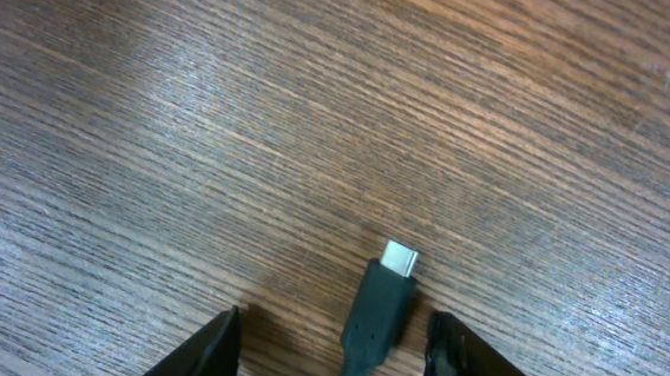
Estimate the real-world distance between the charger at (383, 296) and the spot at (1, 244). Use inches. 3.9
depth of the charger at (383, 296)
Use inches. 3.5
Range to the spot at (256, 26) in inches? 3.7
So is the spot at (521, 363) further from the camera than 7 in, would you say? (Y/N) N
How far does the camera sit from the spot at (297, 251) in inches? 3.8
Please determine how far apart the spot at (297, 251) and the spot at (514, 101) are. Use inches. 2.6
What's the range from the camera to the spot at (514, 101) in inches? 3.7
